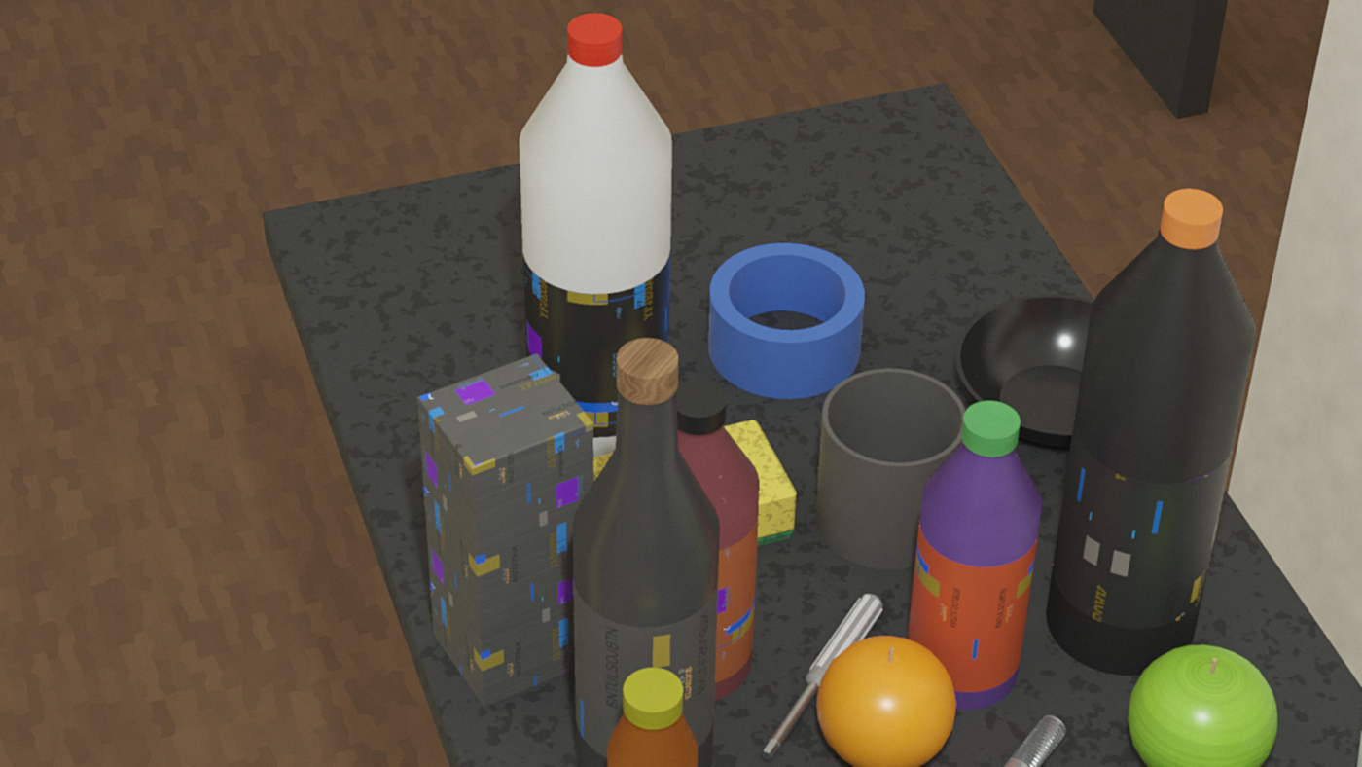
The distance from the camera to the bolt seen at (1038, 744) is 5.0 ft.
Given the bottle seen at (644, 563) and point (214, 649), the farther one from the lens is point (214, 649).
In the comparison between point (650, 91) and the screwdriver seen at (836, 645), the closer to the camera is the screwdriver seen at (836, 645).
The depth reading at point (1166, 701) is 4.8 ft.
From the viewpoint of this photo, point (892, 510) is 5.3 ft away.
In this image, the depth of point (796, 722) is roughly 5.0 ft.
